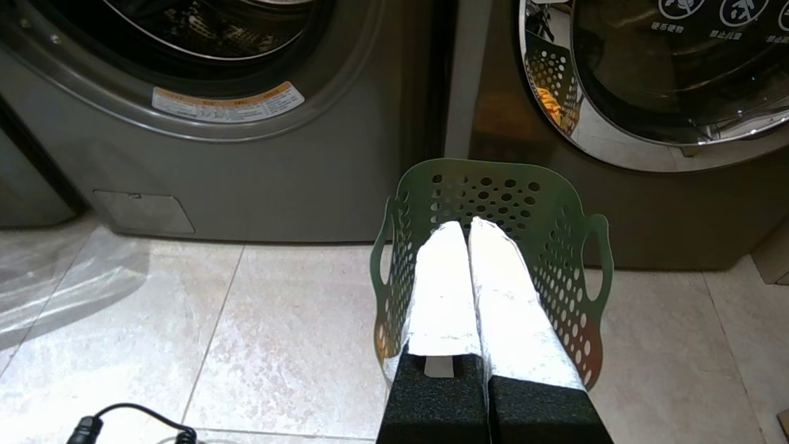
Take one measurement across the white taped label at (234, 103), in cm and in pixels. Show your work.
Actual size ≈ 25.2 cm
Edges: (153, 107), (304, 100)
Size in pixels = √((304 − 153)² + (107 − 100)²) = 151 px
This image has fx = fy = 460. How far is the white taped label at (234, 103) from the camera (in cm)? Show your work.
Distance = focal length × actual size / size in pixels = 460 × 25.2 / 151 = 76.8 cm
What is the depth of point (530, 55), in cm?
63.0
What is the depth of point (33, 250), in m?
0.961
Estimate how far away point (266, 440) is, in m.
0.762
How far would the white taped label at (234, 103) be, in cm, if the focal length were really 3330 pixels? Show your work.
Distance = focal length × actual size / size in pixels = 3330 × 25.2 / 151 = 555.7 cm
